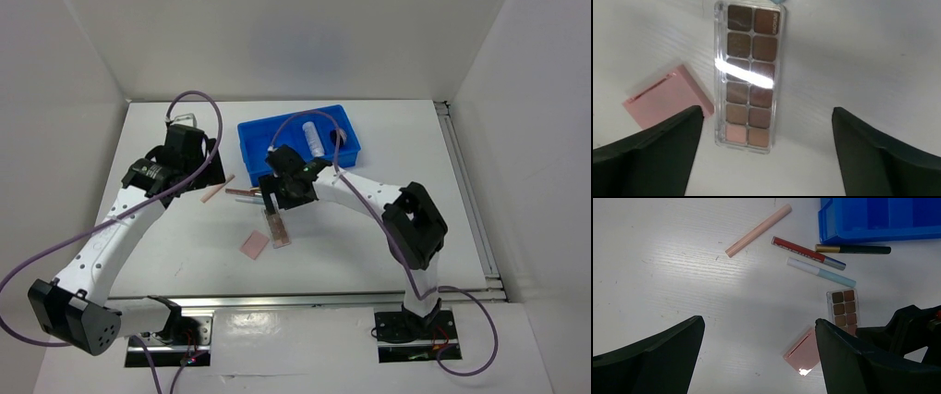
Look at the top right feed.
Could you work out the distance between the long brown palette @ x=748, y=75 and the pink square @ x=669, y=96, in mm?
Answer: 76 mm
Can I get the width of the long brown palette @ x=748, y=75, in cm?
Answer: Looks like 5.3 cm.
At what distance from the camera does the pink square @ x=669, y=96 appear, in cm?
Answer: 22.7 cm.
